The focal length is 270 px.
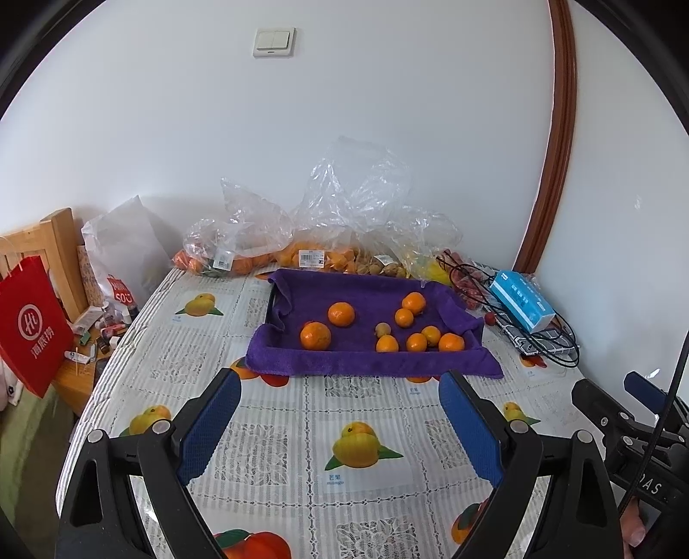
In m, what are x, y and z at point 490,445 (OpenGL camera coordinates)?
(0.046, -0.045, -0.063)

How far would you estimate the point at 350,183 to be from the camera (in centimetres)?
44.6

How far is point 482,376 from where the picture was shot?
0.366m

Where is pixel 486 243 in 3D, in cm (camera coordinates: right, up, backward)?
(43.4, 16.3, -68.8)

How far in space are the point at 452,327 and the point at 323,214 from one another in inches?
11.27

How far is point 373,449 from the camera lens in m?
0.258

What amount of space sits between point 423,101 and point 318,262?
45.9 cm

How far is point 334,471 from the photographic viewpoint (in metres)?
0.230

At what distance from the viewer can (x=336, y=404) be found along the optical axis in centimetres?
30.6

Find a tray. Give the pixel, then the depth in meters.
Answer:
(272,310), 0.392 meters

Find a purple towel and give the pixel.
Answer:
(370, 361)

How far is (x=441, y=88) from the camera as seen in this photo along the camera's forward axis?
0.443 meters

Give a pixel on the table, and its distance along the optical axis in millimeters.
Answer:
(302, 413), 288 millimeters

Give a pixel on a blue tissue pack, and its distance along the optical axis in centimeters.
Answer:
(521,301), 47.1 centimeters

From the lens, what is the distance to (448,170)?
566mm

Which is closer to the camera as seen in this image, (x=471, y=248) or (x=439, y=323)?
(x=439, y=323)

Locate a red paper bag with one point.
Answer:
[32,318]

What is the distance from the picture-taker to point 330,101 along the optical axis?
46.2 centimetres

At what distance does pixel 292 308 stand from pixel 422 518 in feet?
1.190

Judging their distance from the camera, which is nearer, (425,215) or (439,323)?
(425,215)

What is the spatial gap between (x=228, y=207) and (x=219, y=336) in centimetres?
23.3
